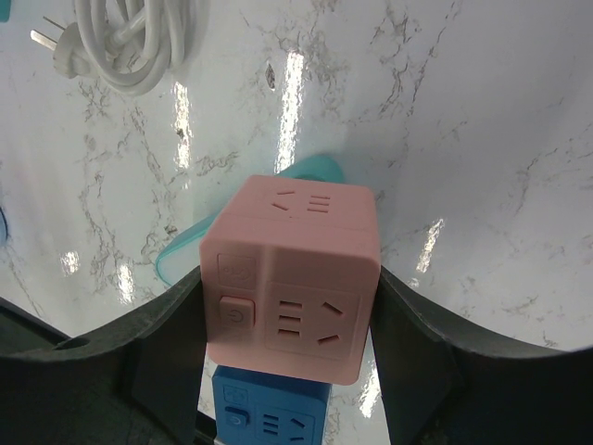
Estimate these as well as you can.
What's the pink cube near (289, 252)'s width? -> about 57 mm
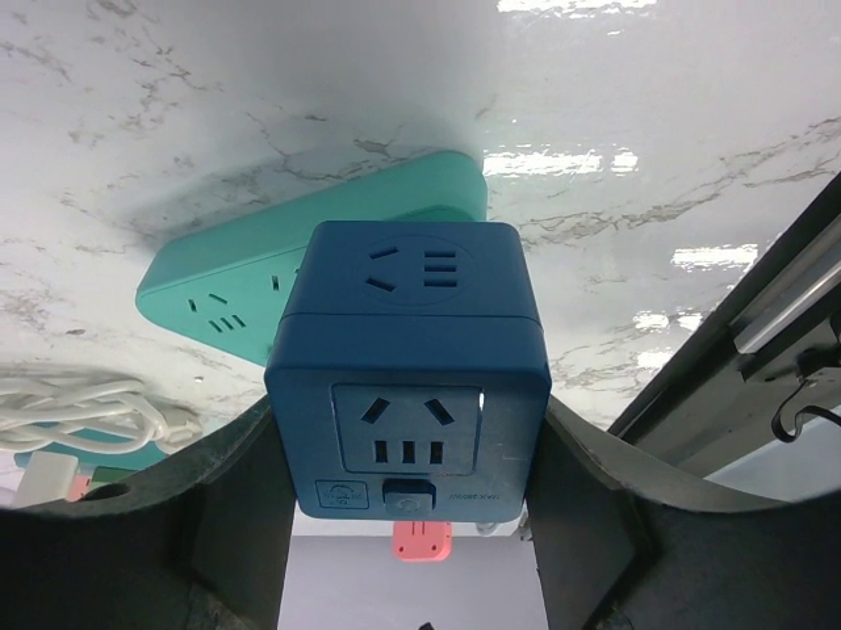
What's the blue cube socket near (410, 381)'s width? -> about 56 mm
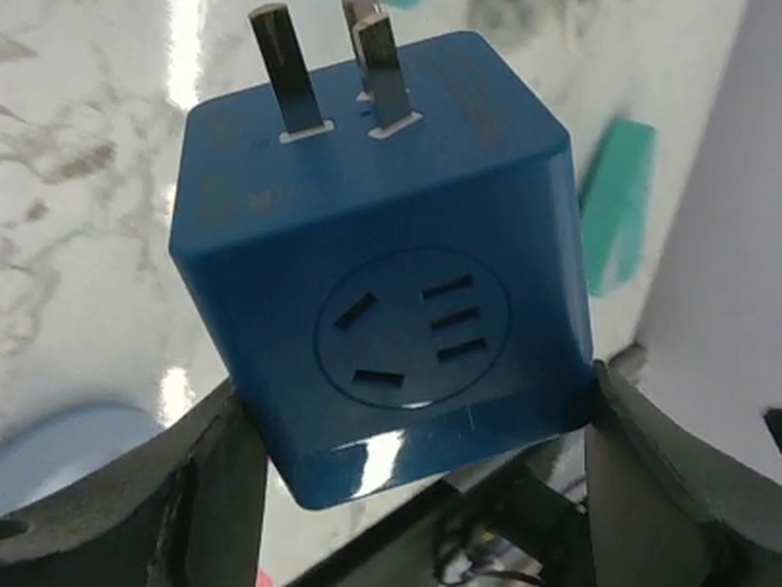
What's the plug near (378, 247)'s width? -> about 56 mm
